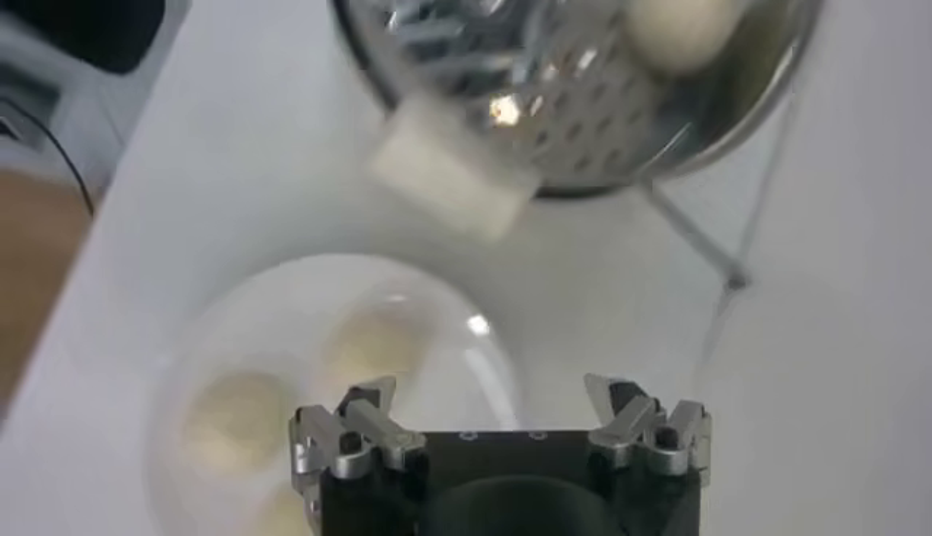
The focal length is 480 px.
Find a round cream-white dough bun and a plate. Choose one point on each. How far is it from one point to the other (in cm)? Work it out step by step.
Round cream-white dough bun: at (235, 434), depth ≈ 40.1 cm
Plate: at (267, 329), depth ≈ 39.9 cm
Gap in the image plane ≈ 9.3 cm
Depth gap = 40.1 − 39.9 = 0.2 cm
Distance = √(gap in the image plane² + depth gap²) = √(9.3² + 0.2²) = 9.3 cm
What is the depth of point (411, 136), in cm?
24.3
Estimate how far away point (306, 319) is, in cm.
41.0
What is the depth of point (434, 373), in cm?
44.3
